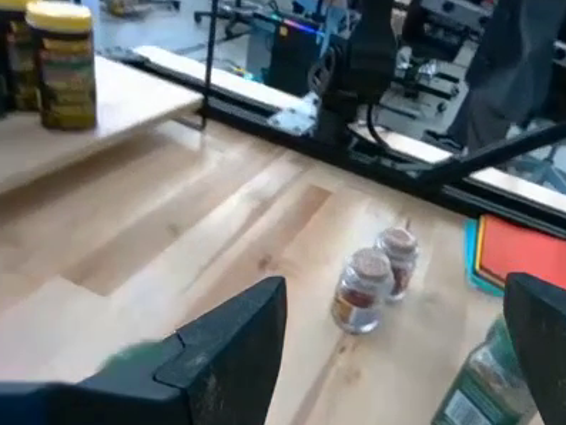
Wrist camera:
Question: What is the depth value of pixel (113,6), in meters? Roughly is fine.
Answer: 3.52 meters

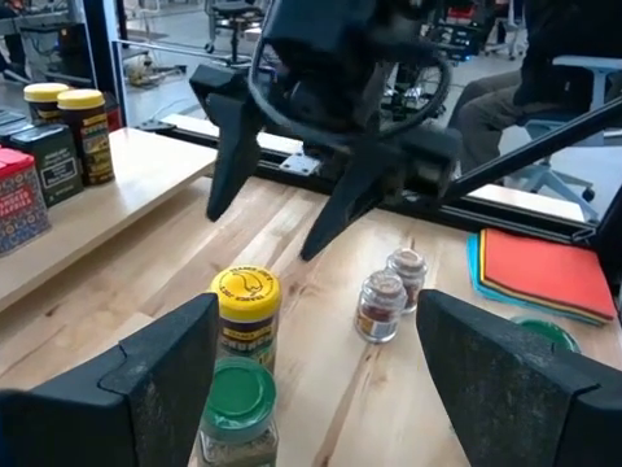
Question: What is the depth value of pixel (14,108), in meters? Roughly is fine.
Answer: 2.94 meters

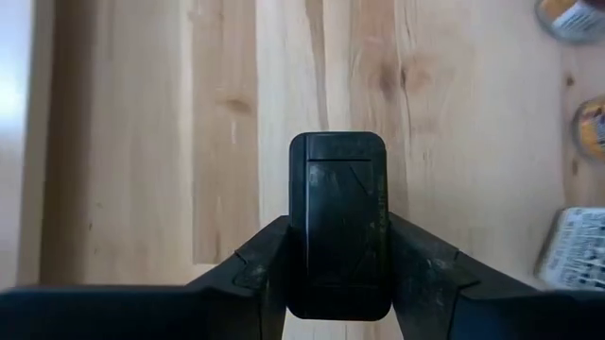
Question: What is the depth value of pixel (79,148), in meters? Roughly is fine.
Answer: 0.21 meters

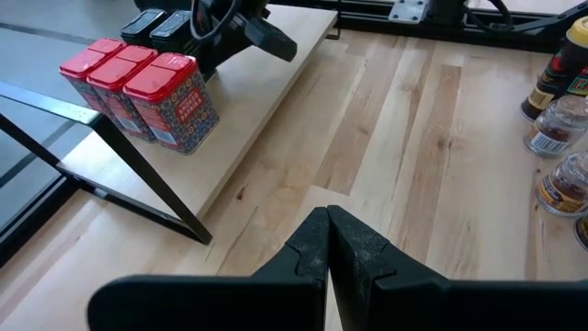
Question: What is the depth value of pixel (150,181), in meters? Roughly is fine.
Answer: 0.21 meters

